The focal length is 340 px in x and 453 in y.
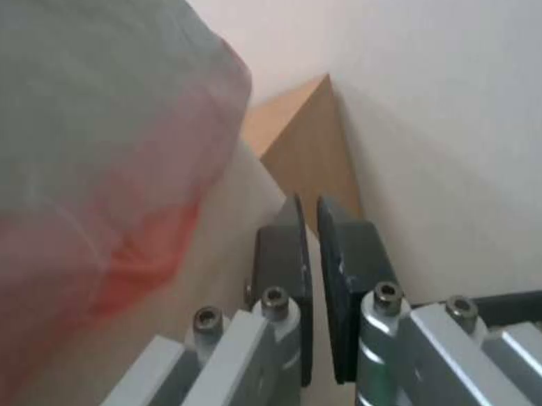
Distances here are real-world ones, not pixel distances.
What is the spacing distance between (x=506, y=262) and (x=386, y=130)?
283 mm

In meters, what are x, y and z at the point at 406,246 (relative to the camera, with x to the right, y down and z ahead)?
(0.265, 0.065, 0.653)

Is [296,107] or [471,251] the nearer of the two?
[296,107]

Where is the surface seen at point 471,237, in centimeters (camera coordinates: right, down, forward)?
(36.4, 4.8, 60.0)

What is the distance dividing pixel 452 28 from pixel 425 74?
59mm

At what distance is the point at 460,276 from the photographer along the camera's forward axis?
63.5 cm

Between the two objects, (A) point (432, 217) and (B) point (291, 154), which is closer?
(B) point (291, 154)

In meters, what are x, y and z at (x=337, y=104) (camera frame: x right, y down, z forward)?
(0.118, -0.130, 0.596)

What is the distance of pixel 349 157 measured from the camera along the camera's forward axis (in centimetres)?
61.6

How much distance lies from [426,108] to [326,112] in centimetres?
17.0

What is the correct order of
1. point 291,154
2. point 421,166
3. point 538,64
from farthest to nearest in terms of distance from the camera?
point 421,166 > point 538,64 > point 291,154

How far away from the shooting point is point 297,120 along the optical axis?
16.87 inches

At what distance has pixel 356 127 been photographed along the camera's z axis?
60.5cm

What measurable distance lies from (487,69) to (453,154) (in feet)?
0.362

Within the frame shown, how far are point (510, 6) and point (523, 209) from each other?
249mm

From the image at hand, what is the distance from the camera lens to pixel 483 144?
0.542 m

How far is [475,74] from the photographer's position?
513mm

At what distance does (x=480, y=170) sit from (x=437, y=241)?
0.411ft

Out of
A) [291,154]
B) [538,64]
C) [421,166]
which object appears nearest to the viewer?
[291,154]

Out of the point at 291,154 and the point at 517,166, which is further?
the point at 517,166

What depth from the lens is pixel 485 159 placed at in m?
0.549

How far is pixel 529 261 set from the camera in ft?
1.895

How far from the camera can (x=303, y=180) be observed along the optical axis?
1.379 ft
